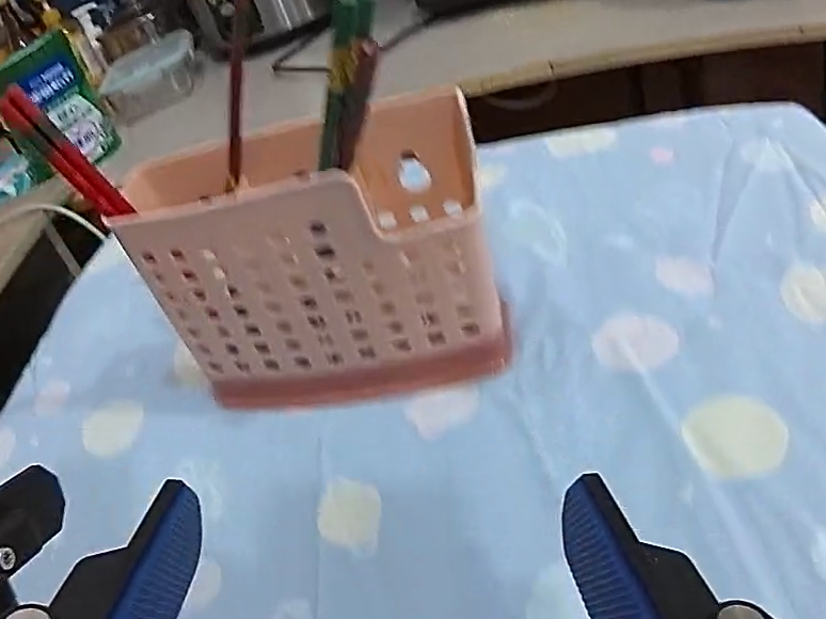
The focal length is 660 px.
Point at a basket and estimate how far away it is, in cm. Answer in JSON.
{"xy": [303, 288], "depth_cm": 33.3}
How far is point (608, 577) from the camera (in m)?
0.092
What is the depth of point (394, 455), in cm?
34.1
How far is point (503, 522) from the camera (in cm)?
29.4
